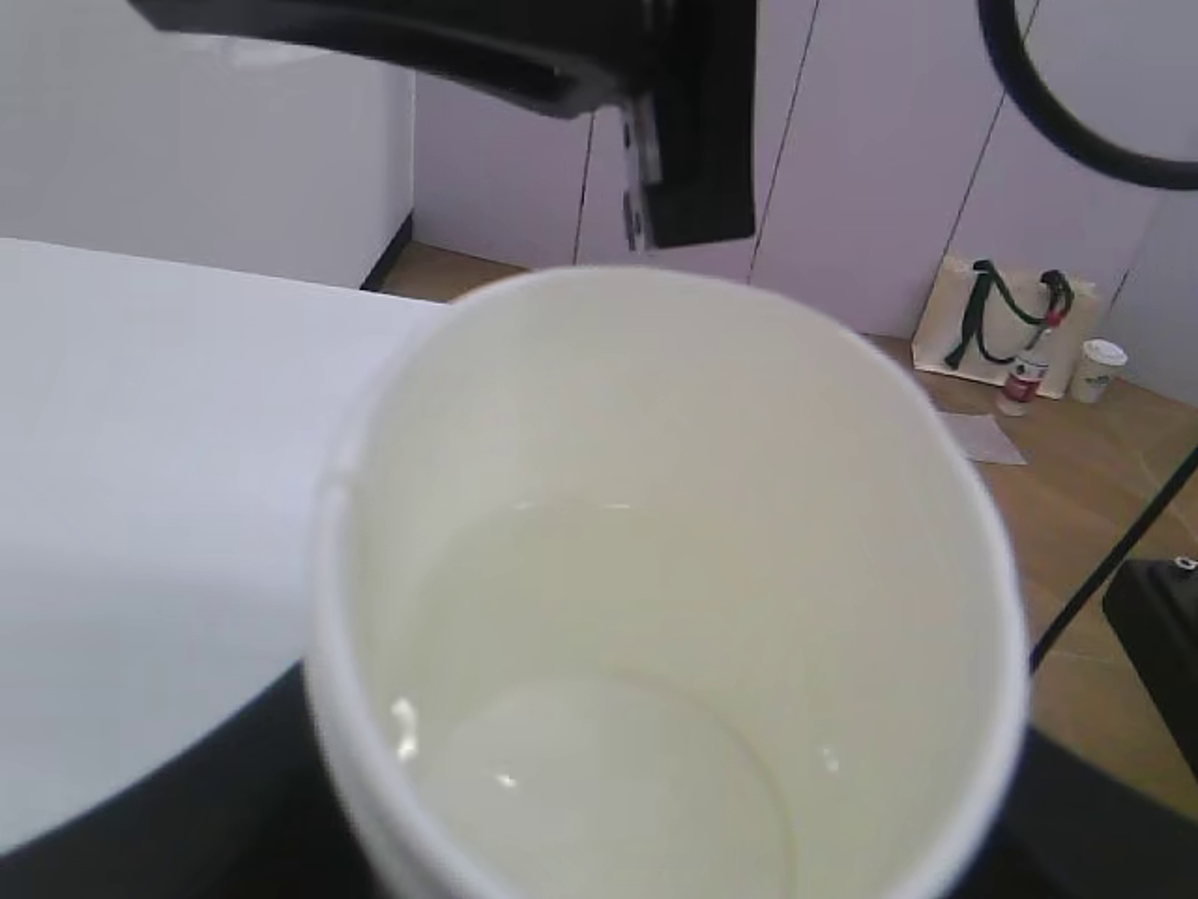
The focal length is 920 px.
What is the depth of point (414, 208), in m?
2.051
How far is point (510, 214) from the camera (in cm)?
203.4
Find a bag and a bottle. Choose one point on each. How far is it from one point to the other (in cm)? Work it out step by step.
Bag: at (983, 317), depth ≈ 201.7 cm
Bottle: at (1030, 366), depth ≈ 199.3 cm
Gap in the image plane ≈ 14.0 cm
Depth gap = 201.7 − 199.3 = 2.4 cm
Distance = √(gap in the image plane² + depth gap²) = √(14.0² + 2.4²) = 14.2 cm
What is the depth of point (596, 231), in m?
2.028
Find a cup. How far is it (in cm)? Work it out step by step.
Pixel: (1099, 360)
Opposite edges: (1073, 394), (1112, 344)
Span in the image = √((1112 − 1073)² + (394 − 344)²) = 63 px
Real span ≈ 13.2 cm
Distance from the camera = focal length × real span ÷ span in the image = 920 × 13.2 ÷ 63 = 192.8 cm
